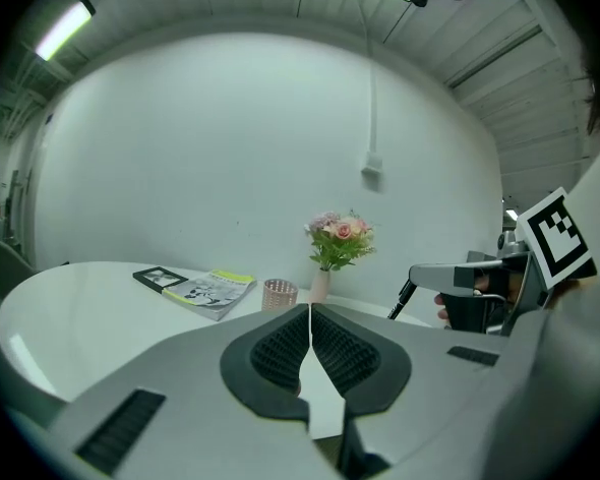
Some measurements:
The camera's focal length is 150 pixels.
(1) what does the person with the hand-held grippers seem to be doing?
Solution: handling items on a table
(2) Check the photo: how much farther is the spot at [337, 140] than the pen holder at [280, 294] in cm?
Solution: 26.3
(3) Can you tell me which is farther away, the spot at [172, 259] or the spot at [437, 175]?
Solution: spot at [437, 175]
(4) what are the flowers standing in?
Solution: vase
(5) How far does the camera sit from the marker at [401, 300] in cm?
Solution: 16.4
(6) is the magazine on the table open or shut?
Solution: the magazine is shut and lying flat.
